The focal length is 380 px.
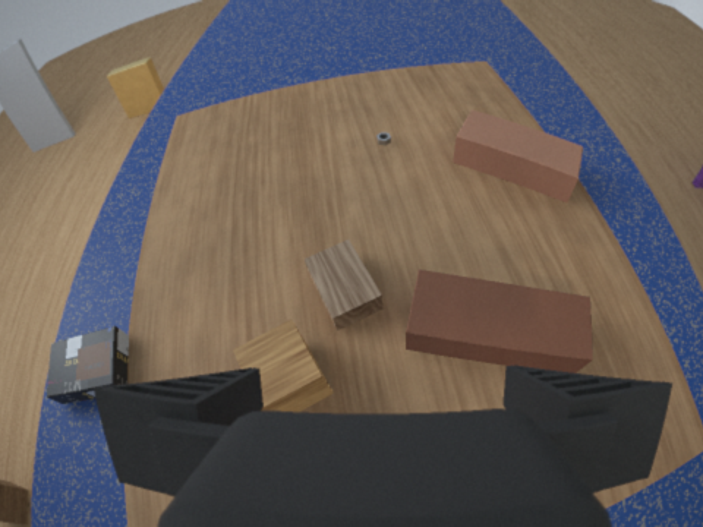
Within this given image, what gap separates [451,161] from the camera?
0.35 meters

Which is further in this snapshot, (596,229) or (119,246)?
(119,246)

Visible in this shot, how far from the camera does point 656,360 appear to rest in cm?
21.6

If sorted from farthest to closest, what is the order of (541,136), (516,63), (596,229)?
1. (516,63)
2. (541,136)
3. (596,229)

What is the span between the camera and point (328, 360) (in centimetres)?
25.5

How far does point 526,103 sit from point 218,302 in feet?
1.30

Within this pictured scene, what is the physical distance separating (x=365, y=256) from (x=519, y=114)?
0.835 ft

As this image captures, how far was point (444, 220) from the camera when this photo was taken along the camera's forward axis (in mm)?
308

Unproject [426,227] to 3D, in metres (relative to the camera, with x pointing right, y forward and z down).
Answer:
(0.061, 0.306, -0.029)

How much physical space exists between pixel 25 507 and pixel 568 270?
181.1cm

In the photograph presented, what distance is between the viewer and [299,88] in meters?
0.45

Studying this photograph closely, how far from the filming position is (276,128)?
0.41 meters

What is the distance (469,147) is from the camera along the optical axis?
0.32m

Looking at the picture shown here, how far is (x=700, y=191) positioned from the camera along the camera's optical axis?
132.7 centimetres

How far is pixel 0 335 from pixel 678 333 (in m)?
2.32

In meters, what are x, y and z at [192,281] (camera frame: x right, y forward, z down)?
(-0.134, 0.303, 0.015)

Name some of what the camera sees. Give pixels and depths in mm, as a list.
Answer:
- box [87, 365]: 247 mm
- block [344, 284]: 261 mm
- nut [384, 138]: 373 mm

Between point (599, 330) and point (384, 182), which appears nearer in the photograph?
point (599, 330)
